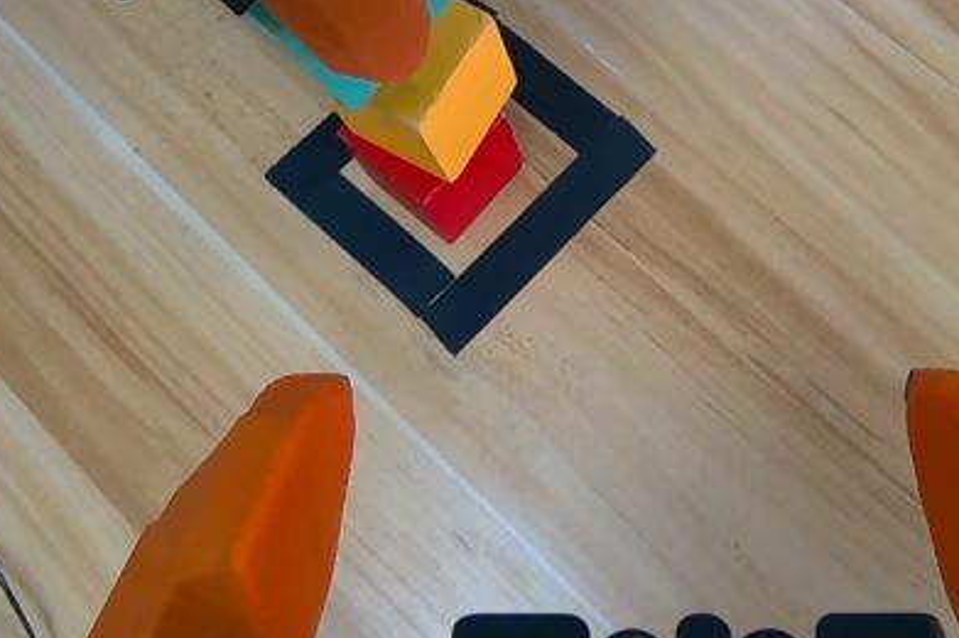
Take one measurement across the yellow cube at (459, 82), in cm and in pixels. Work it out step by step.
Real size ≈ 4.6 cm
Edge pixels: (394, 153), (501, 38)
Size in the image = √((501 − 394)² + (153 − 38)²) = 157 px
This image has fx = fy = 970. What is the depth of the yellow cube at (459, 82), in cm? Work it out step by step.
Depth = focal length × real size / size in the image = 970 × 4.6 / 157 = 28.4 cm
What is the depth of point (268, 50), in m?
0.366
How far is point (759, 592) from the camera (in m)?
0.308
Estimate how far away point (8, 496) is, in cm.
33.6
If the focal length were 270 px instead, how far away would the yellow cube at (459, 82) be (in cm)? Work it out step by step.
Depth = focal length × real size / size in the image = 270 × 4.6 / 157 = 7.9 cm
